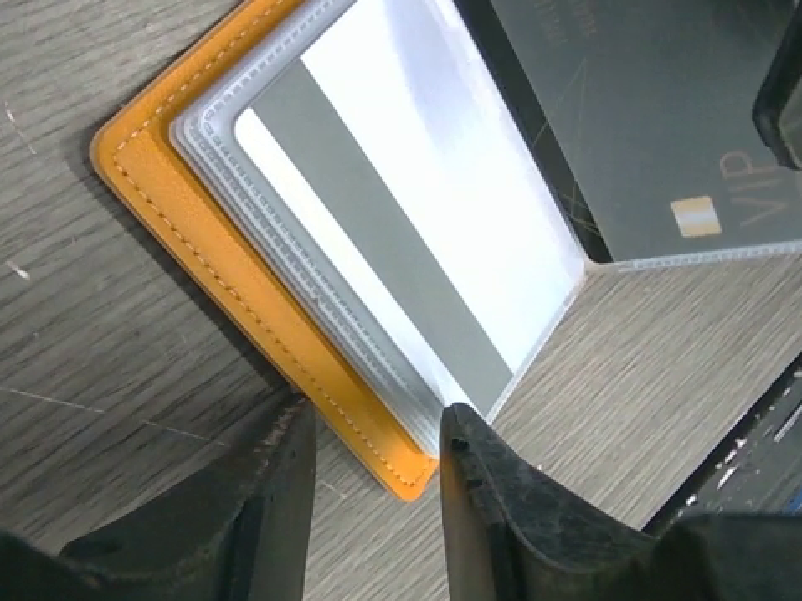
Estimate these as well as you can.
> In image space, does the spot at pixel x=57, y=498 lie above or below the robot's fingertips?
below
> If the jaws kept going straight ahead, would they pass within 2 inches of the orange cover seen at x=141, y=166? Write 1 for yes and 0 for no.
0
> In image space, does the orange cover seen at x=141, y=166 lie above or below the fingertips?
above
